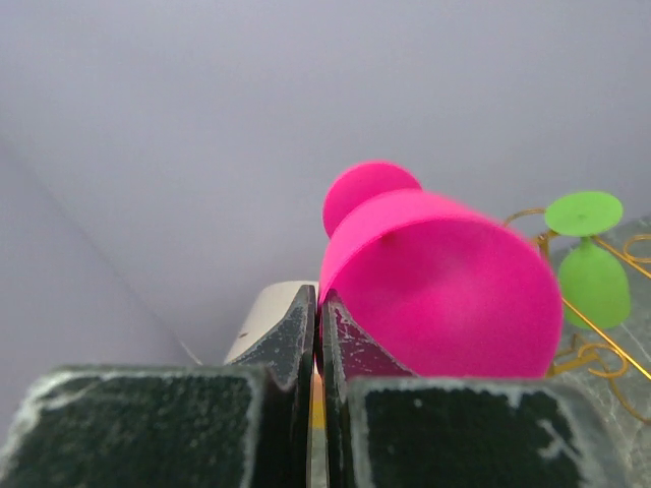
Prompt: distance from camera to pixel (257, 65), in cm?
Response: 53.0 centimetres

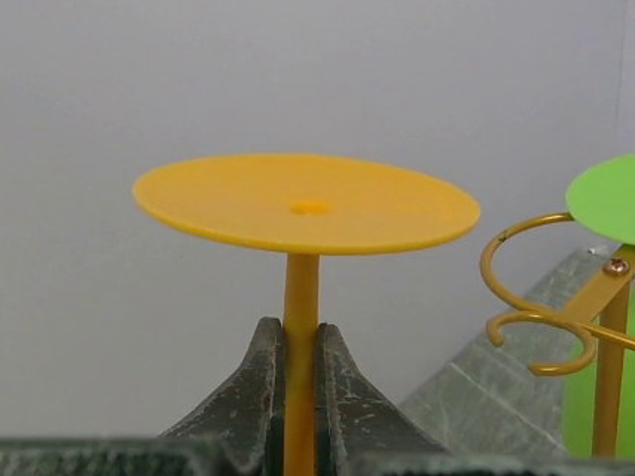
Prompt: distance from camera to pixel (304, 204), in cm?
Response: 13.4 centimetres

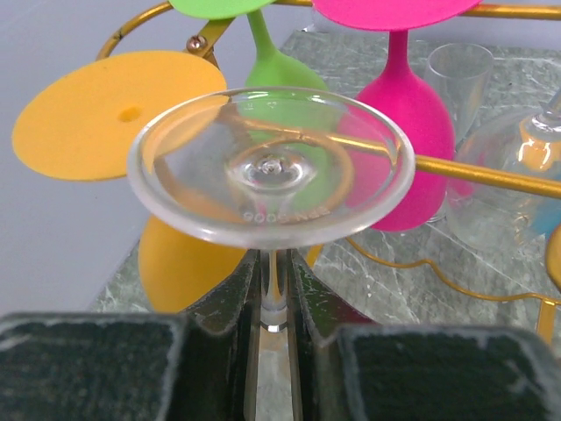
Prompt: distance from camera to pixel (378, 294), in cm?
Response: 40.7 centimetres

